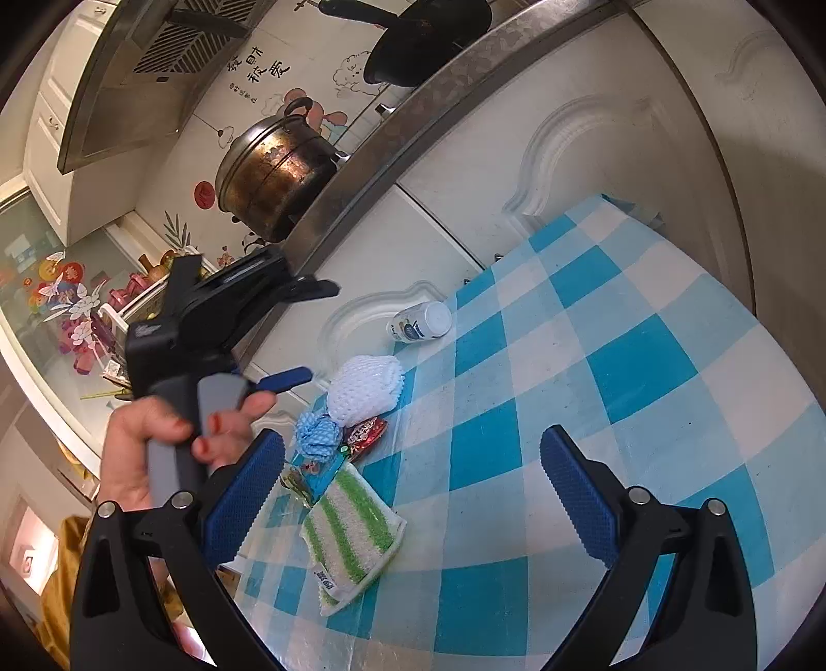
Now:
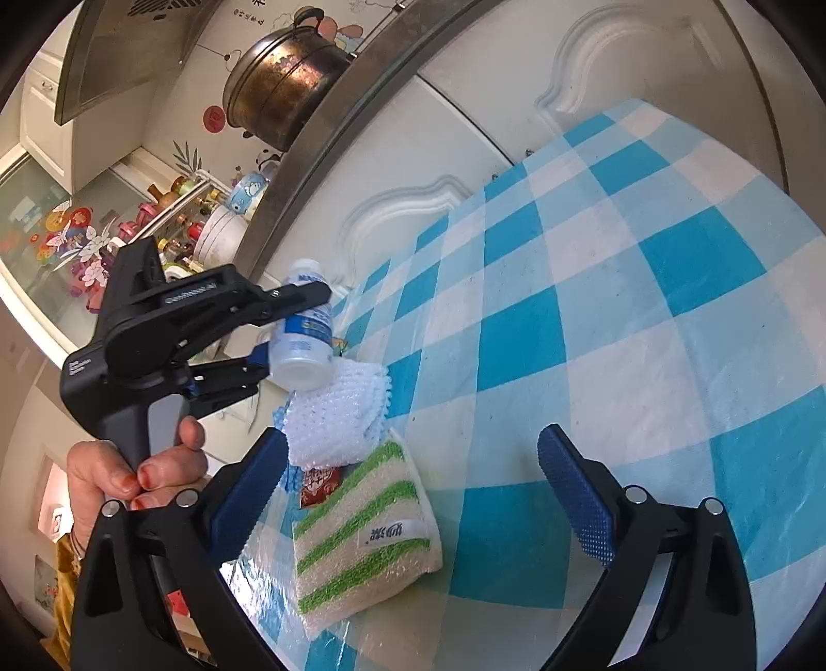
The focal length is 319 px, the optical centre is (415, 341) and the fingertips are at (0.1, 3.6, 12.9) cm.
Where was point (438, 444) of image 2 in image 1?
[418, 534]
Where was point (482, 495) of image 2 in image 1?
[457, 573]
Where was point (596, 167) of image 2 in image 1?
[555, 277]
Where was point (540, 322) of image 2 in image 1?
[502, 431]
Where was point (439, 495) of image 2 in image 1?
[421, 574]
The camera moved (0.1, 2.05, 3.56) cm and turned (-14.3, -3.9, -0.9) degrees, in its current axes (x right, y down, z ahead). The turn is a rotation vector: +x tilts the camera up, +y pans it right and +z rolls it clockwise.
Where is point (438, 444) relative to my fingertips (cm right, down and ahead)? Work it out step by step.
Same point in image 1: (418, 534)
Lens distortion: too large to triangulate
Depth ≈ 17.7 cm
Right of the camera ≈ 1.3 cm
Down from the camera ≈ 5.9 cm
Offset = (right, down, depth) - fingertips = (1.3, 5.9, 17.7) - (0.1, 3.6, 12.9) = (1.2, 2.3, 4.8) cm
Between the fingers? no
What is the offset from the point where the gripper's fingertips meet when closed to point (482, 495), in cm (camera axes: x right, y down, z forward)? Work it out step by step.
Same point in image 1: (457, 573)
Lens distortion: too large to triangulate
Depth ≈ 13.5 cm
Right of the camera ≈ 3.2 cm
Down from the camera ≈ 7.2 cm
Offset = (right, down, depth) - fingertips = (3.2, 7.2, 13.5) - (0.1, 3.6, 12.9) = (3.1, 3.6, 0.6) cm
Between the fingers? no
